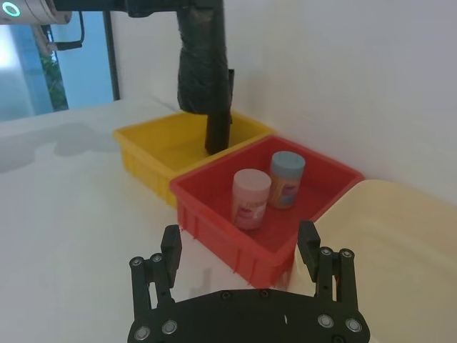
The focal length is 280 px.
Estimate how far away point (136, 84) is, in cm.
84.3
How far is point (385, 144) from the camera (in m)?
0.41
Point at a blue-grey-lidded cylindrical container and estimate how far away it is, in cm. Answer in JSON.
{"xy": [288, 163], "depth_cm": 40.7}
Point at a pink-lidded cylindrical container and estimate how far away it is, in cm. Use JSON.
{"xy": [251, 182], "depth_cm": 36.0}
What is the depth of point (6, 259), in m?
0.34
